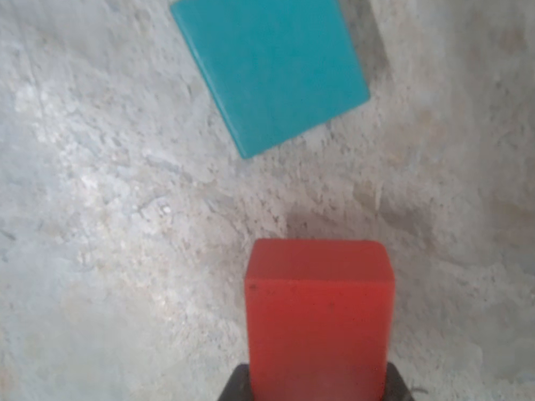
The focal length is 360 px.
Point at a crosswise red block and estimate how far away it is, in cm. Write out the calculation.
Position in the image: (317, 285)
Edges: (249, 357), (386, 357)
Span in the image = 386 − 249 = 137 px
True span ≈ 3.0 cm
Distance from the camera = focal length × true span / span in the image = 360 × 3.0 / 137 = 7.9 cm
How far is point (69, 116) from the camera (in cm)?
8.6
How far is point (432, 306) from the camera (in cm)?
11.0
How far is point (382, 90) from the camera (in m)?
0.090
